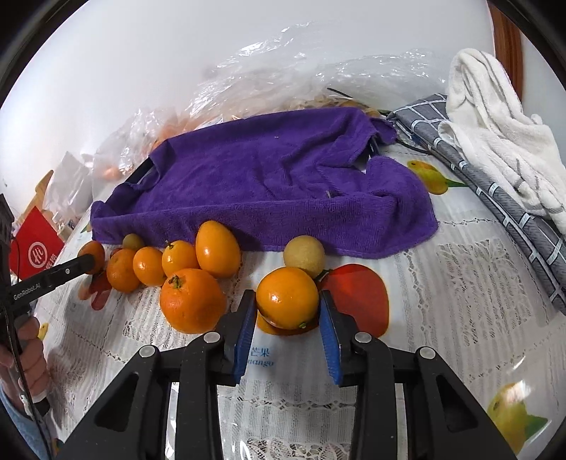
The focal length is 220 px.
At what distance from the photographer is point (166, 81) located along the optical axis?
0.32 metres

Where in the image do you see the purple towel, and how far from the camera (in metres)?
(269, 184), 0.202 metres

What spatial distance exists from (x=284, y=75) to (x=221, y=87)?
4.57 inches

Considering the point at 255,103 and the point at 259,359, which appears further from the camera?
the point at 255,103

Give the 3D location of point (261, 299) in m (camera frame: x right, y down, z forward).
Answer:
(-0.013, 0.030, 0.108)

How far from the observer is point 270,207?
0.448ft

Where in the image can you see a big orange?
[193, 300]

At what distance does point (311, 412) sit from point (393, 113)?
328 mm

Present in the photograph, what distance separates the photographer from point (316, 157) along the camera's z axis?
0.22 metres

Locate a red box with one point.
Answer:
(34, 251)

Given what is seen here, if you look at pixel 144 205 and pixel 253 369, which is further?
pixel 144 205

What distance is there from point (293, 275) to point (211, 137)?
29.0 cm

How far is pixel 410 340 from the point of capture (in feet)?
0.33

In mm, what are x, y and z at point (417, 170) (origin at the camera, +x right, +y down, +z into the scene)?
(140, -75, 195)

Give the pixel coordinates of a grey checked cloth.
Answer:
[502, 198]

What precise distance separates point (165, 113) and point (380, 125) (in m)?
0.39

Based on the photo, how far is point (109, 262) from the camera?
150mm

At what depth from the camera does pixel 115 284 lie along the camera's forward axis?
14.5 centimetres

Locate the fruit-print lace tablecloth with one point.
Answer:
(460,318)

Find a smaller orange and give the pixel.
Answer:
(287, 298)

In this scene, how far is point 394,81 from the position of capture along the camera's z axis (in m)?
0.22

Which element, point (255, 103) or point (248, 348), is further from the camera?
point (255, 103)

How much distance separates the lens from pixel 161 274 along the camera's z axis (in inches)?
5.75
